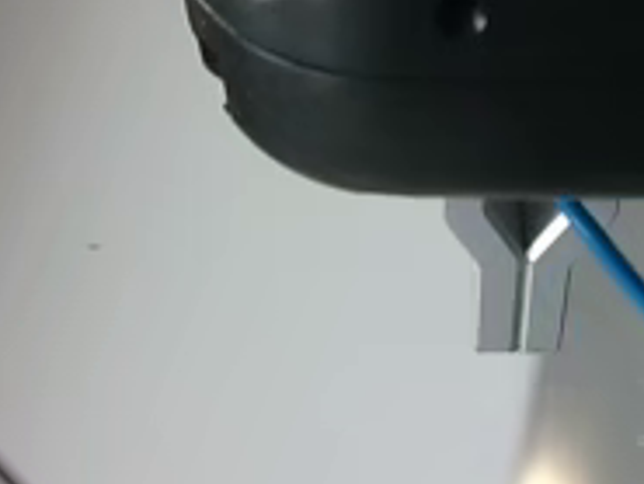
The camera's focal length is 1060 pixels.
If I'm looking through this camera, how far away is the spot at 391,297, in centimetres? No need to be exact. 43 centimetres
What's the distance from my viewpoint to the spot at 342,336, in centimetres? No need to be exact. 43 centimetres
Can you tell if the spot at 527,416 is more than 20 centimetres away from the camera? yes
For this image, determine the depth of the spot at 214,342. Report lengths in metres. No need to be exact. 0.46 metres
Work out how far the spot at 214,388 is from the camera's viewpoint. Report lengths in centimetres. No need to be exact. 45 centimetres
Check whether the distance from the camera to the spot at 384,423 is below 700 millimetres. yes
